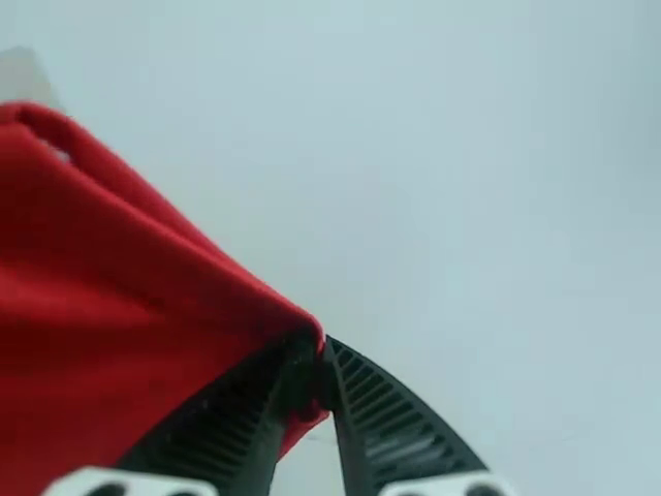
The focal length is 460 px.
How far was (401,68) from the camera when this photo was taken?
0.446 meters

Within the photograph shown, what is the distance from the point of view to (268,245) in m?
0.421

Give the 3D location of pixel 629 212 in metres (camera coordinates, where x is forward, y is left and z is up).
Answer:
(0.457, -0.282, 0.036)

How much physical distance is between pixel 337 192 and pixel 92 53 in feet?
0.839

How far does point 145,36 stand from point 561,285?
0.452m

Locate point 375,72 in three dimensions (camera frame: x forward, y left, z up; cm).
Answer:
(44.3, -3.3, 16.7)

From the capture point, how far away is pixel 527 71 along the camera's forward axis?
45.9 centimetres

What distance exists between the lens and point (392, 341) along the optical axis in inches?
16.76

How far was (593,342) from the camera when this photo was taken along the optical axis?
445mm

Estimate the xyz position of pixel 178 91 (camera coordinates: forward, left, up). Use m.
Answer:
(0.424, 0.147, 0.143)

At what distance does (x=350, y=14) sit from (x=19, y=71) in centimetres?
30.8

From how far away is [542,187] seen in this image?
0.451 m

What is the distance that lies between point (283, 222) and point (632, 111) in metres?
0.364

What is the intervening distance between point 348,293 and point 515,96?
25.2cm

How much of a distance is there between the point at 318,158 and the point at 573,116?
256 millimetres

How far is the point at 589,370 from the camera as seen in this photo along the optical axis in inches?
17.44

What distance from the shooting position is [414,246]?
43.3 centimetres

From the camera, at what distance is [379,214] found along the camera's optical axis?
43.2 centimetres
